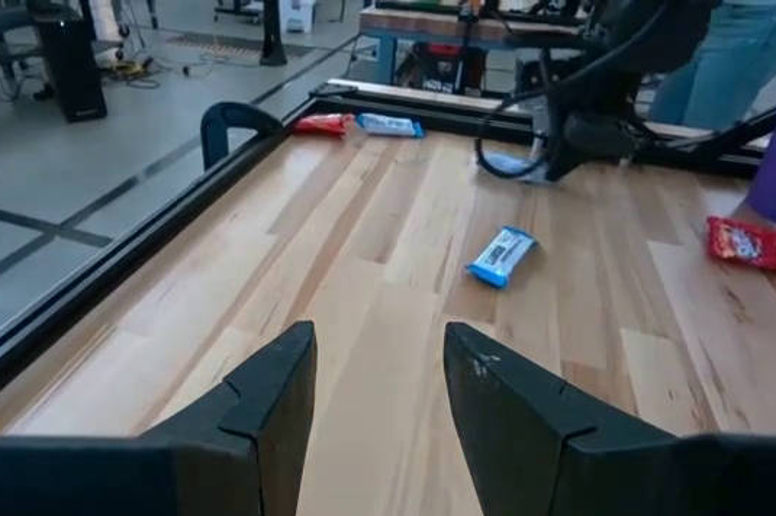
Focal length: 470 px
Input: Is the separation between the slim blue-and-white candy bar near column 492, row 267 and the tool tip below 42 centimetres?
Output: yes
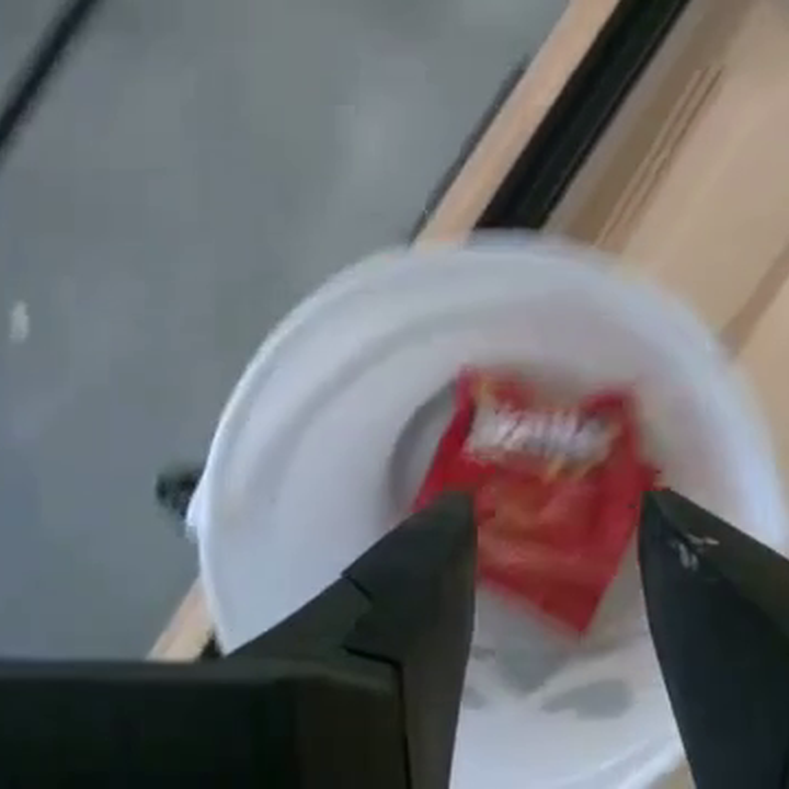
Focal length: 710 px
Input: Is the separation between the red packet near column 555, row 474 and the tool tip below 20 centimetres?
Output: yes
